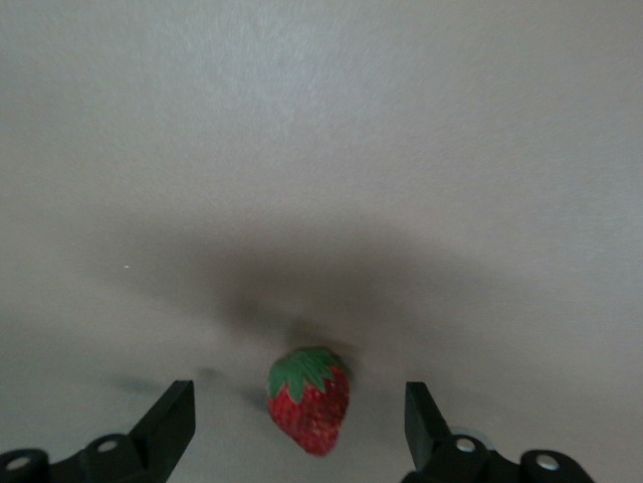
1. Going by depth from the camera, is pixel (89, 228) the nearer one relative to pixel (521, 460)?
No.
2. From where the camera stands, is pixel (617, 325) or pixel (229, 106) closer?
Pixel (229, 106).
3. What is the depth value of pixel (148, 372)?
16.2 cm.
